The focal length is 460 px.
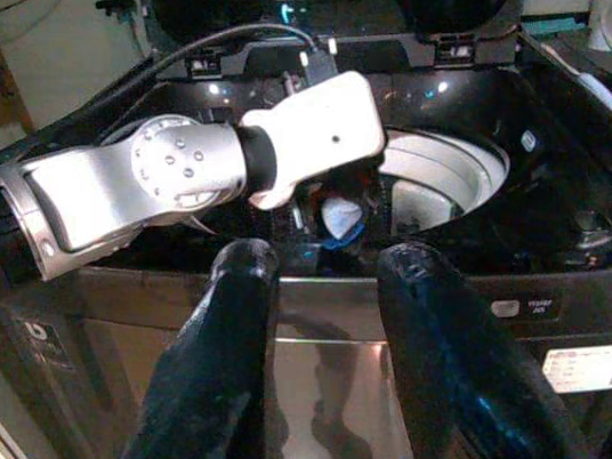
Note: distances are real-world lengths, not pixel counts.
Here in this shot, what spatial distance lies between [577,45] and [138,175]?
3.612 ft

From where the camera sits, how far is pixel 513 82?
58.4 cm

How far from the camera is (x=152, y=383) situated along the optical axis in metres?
0.064

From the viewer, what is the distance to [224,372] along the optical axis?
0.061m

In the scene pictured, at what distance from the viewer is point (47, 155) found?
0.223 meters

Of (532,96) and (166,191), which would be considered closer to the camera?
(166,191)

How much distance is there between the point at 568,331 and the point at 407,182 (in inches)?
18.73

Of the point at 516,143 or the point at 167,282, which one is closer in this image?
the point at 167,282

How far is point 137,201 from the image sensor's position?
0.777ft

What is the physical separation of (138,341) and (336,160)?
0.228m

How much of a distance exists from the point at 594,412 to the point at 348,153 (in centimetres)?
29.9

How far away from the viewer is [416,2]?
1.999ft

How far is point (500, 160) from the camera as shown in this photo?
561 mm

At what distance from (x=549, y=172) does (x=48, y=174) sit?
413 millimetres

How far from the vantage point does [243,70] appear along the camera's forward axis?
0.634m

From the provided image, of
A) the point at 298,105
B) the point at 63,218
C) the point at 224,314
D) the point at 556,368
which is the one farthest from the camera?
the point at 556,368

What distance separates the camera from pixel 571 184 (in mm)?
398

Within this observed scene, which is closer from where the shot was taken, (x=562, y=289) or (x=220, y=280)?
(x=220, y=280)

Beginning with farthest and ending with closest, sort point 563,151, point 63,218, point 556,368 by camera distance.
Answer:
1. point 563,151
2. point 556,368
3. point 63,218

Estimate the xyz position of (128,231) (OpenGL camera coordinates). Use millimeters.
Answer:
(-93, -1, -237)

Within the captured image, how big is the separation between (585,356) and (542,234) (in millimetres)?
93

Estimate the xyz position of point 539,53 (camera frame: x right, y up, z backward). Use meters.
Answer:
(0.285, 0.216, -0.565)

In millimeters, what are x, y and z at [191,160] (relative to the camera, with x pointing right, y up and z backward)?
(-64, 38, -252)
